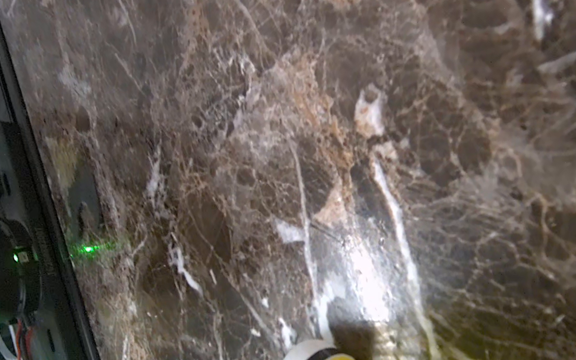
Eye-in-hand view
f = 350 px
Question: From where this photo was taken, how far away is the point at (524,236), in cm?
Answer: About 9.2 cm

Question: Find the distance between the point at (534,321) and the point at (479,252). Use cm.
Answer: About 2.5 cm

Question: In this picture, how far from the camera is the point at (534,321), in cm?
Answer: About 8.9 cm

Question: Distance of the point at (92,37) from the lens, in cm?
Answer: About 24.2 cm

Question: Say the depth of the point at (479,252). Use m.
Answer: About 0.100 m

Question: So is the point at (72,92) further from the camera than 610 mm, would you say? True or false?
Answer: False

